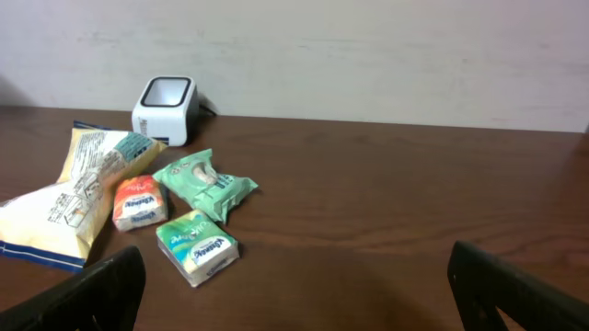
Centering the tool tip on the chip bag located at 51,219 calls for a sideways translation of 23.1 centimetres left.
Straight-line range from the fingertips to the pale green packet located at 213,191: 25.8 centimetres.
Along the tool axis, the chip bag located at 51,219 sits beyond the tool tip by 16.2 centimetres.
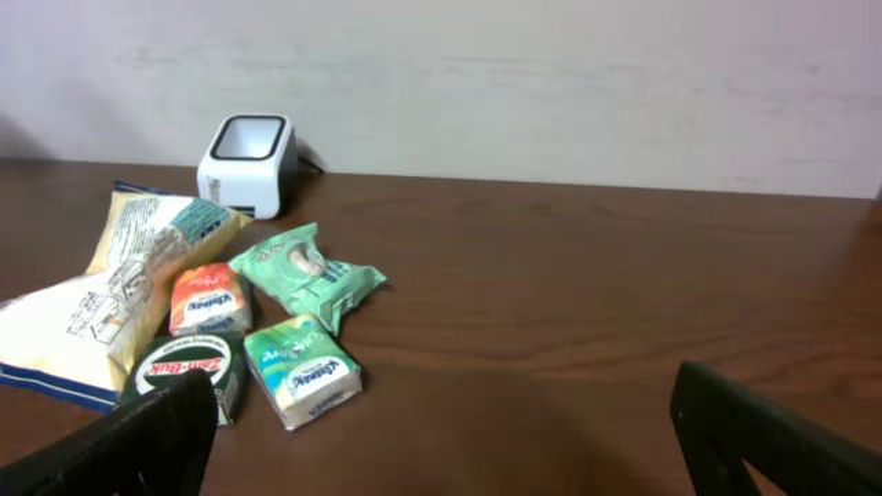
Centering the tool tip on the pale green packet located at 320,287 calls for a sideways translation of 9.0 centimetres left.
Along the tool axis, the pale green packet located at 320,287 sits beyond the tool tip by 22.2 centimetres.
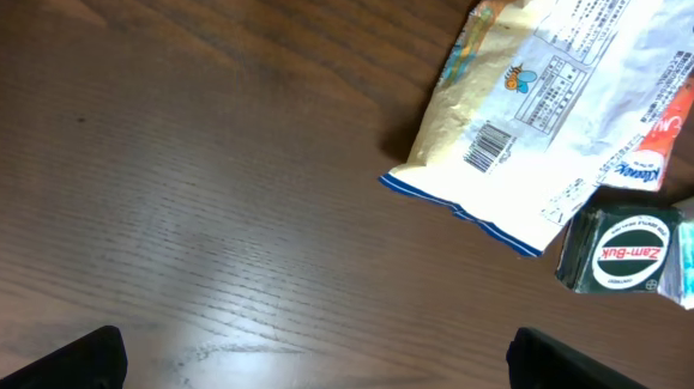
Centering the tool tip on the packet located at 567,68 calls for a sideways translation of 13.5 centimetres right.
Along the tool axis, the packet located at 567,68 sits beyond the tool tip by 14.7 centimetres.
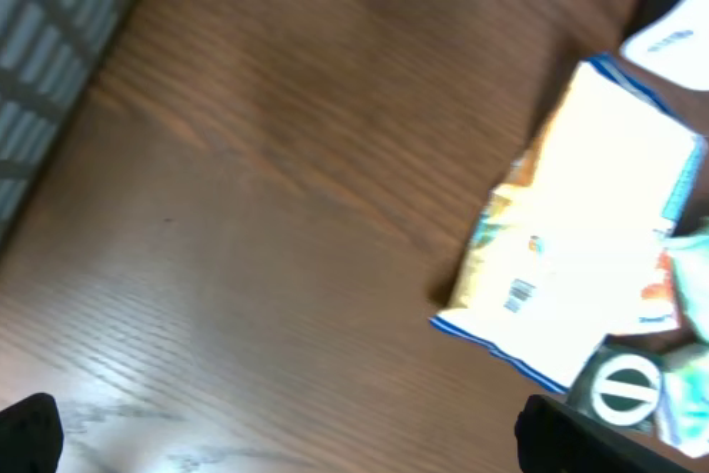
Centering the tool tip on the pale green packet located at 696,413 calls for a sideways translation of 31.7 centimetres right.
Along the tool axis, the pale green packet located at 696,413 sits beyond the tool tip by 19.6 centimetres.
